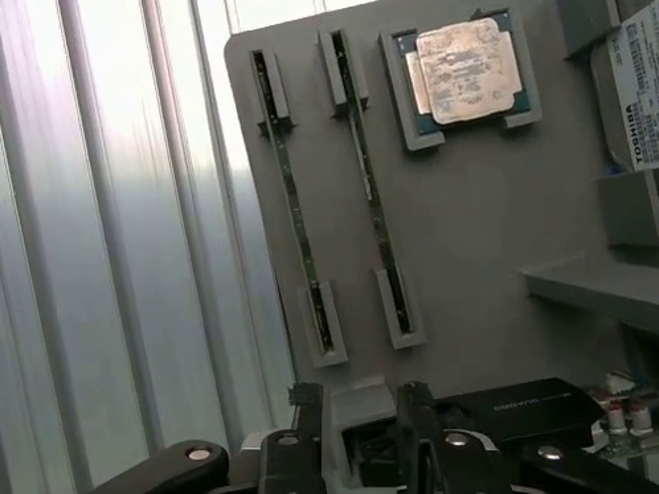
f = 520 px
Under 50 cm from the camera, the tray seen at 491,225?
[A] No [B] Yes
-> B
Tell me if point 541,433 is farther away than the square silver processor seen at 466,72.
[A] No [B] Yes
-> A
Which one is more in the foreground, the black component seen at 524,407 or point 429,461?
[A] point 429,461 [B] the black component seen at 524,407
-> A
Would you say point 474,239 sits under 10 cm away from the camera?
[A] Yes [B] No
-> B
Could you work out the distance between point 192,478 and the tray seen at 491,225?
[A] 54.5 cm [B] 38.7 cm [C] 27.4 cm [D] 19.4 cm
-> D
Estimate the camera's range to point 97,427.
[A] 25.8 cm [B] 51.2 cm [C] 101.6 cm
-> A
Roughly how far is the square silver processor seen at 466,72 from the black component seen at 524,407 in the actual scene?
[A] 14.6 cm [B] 6.9 cm
-> A
What's the distance from my viewpoint to point 171,384?
[A] 15.1 cm [B] 8.8 cm [C] 25.8 cm
-> C
